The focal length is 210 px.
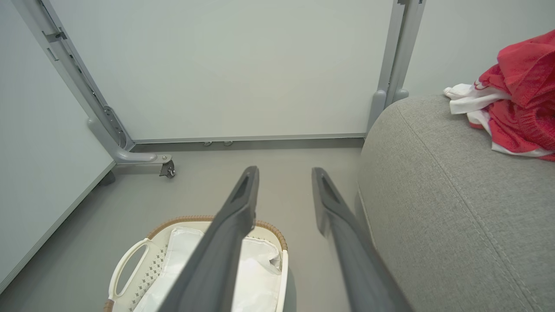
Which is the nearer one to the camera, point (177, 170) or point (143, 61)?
point (143, 61)

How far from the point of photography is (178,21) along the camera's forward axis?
585 millimetres

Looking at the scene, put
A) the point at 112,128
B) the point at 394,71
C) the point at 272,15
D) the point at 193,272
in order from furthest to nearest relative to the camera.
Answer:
the point at 112,128, the point at 394,71, the point at 272,15, the point at 193,272

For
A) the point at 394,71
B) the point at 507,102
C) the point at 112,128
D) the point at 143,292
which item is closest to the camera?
the point at 507,102

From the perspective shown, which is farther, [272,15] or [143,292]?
[272,15]

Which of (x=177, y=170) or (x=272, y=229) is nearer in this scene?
(x=272, y=229)

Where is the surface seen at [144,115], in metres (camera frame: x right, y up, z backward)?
(-0.496, 0.152, -0.791)

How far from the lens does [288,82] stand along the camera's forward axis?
2.213ft

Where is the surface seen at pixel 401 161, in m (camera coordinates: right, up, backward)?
(0.195, -0.009, -0.332)

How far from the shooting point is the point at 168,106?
759 mm

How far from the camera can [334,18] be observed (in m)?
0.557

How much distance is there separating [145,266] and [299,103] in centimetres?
60.1

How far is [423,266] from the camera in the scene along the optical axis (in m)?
0.249

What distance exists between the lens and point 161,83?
70.8 cm

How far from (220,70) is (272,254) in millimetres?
550

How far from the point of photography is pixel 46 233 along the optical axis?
1.786 feet

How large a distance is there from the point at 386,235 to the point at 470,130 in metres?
0.198

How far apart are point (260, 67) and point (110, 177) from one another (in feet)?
2.276

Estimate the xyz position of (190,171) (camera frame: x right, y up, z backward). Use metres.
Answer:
(-0.325, -0.061, -0.806)

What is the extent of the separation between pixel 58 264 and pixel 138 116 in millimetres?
519

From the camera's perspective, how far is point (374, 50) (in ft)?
1.954

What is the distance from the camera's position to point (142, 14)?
0.579m

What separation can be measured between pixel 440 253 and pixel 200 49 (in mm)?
713
